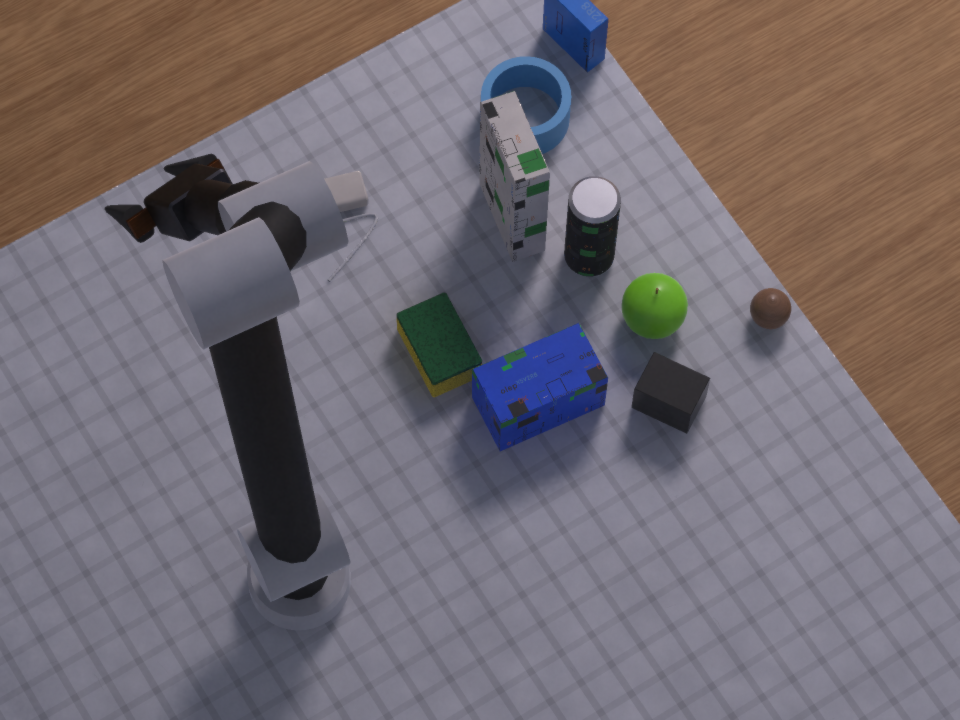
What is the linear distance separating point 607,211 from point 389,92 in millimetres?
336

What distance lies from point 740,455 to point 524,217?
0.327 m

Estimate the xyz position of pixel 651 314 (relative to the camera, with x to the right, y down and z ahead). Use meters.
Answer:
(0.175, -0.046, 2.735)

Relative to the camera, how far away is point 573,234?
2739 millimetres

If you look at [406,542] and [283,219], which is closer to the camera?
[283,219]

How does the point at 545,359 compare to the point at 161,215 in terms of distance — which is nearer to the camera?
the point at 161,215

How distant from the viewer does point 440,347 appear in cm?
273.9

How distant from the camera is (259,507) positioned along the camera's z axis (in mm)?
2446

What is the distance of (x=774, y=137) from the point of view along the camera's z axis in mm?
3585

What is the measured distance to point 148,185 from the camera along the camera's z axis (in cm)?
285.5

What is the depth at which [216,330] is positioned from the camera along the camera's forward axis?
6.915 ft

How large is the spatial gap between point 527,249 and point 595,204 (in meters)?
0.133

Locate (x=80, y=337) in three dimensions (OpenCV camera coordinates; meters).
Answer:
(-0.414, -0.023, 2.784)

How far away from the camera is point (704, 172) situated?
356.4cm

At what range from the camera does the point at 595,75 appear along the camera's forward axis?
2912 millimetres

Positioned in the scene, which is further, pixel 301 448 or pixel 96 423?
pixel 96 423

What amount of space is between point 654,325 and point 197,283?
29.94 inches
